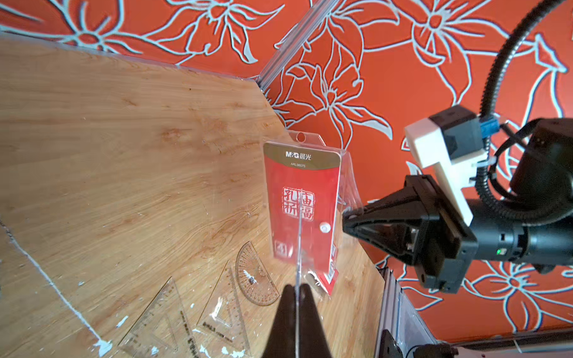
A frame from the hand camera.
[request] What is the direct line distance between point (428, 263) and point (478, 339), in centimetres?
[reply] 68 cm
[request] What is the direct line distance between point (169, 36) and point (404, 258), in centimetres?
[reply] 54 cm
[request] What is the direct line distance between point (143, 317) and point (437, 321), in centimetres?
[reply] 81 cm
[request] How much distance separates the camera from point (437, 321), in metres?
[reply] 0.66 m
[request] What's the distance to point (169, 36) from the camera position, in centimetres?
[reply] 43 cm
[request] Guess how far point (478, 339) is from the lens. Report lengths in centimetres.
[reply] 61 cm
